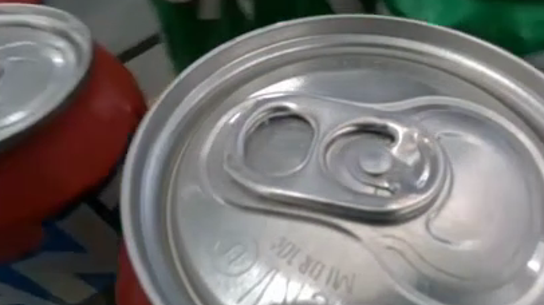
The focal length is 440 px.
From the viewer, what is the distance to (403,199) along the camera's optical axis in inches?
2.48

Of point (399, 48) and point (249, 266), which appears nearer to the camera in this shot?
point (249, 266)

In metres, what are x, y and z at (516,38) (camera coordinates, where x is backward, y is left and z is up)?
(-0.122, -0.070, 0.032)

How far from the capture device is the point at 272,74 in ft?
0.271

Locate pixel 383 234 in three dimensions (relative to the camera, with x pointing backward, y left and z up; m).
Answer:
(-0.061, -0.016, -0.012)

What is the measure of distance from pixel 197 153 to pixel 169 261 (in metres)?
0.019

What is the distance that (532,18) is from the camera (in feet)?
0.398

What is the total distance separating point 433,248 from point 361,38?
0.044 m

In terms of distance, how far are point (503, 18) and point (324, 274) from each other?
0.102m

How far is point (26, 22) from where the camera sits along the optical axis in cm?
12.4

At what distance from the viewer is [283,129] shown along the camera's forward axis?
0.244 ft

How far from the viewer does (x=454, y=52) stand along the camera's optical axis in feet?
0.268

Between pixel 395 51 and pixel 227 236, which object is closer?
pixel 227 236

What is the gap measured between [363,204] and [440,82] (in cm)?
3.2

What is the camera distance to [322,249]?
6.1 cm

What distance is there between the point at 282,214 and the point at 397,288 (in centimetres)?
1.9

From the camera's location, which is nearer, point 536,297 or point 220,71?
point 536,297

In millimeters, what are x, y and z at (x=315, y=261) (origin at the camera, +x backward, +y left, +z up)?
(-60, -6, -15)

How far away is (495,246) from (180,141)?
0.170ft

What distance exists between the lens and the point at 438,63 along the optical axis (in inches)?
3.20

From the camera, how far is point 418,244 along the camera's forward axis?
0.199 ft
